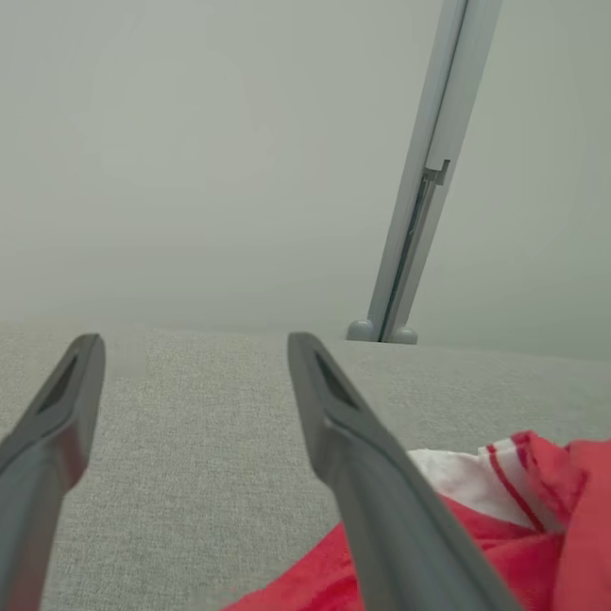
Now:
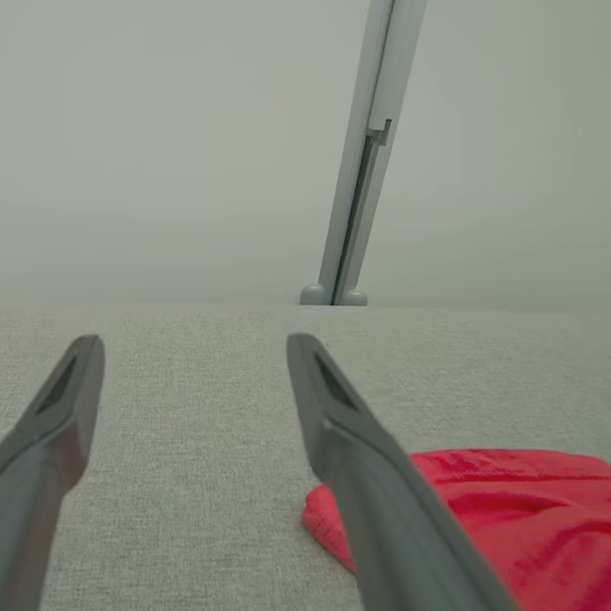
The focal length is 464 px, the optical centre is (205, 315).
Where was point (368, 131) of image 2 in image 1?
[425, 170]
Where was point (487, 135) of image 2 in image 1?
[547, 179]
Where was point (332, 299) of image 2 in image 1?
[380, 336]
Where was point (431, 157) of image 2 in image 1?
[488, 198]
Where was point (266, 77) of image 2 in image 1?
[326, 117]
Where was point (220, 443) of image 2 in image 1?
[293, 477]
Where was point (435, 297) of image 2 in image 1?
[487, 339]
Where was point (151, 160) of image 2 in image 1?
[209, 191]
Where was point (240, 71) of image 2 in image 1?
[301, 110]
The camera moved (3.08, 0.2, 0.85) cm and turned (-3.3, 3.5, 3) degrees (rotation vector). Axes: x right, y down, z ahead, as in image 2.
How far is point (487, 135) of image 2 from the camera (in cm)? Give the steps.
Same point in image 1: (547, 179)
Lens distortion: too large to triangulate
Depth: about 64.6 cm
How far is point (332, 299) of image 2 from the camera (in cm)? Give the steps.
Same point in image 1: (380, 336)
Lens distortion: small
Corrected for the turn = (380, 336) rotated by (3.3, -3.5, -3) degrees = (348, 301)
Shift in x = 348 - 332 = 16 px
Pixels from centre = 348 - 205 = 143 px
Depth = (focal length * move right - pixels from centre * move ahead) / shift = (464 * 3.08 - 143 * 0.85) / 16 = (1429.12 - 121.55) / 16 = 1307.57 / 16 = 81.7 cm
